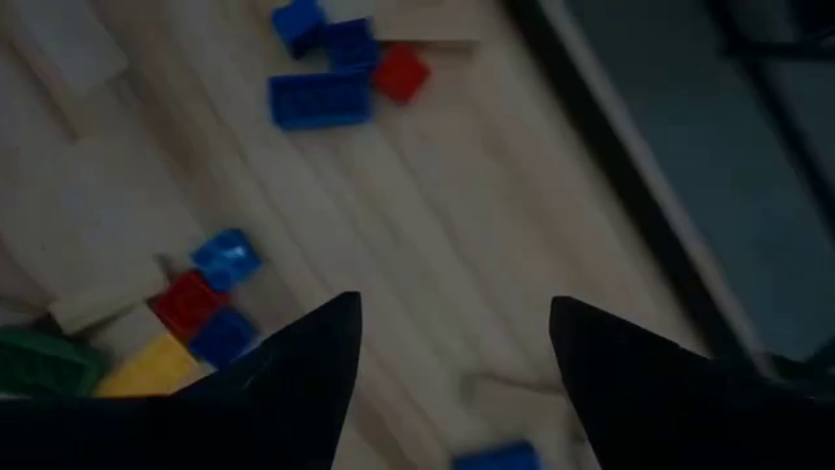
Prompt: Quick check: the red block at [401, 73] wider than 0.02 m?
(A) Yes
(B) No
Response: A

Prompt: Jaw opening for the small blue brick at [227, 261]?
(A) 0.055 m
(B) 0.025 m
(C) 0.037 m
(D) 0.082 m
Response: C

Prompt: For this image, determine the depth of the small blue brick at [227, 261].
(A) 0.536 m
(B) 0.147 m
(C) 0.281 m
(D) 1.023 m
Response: C

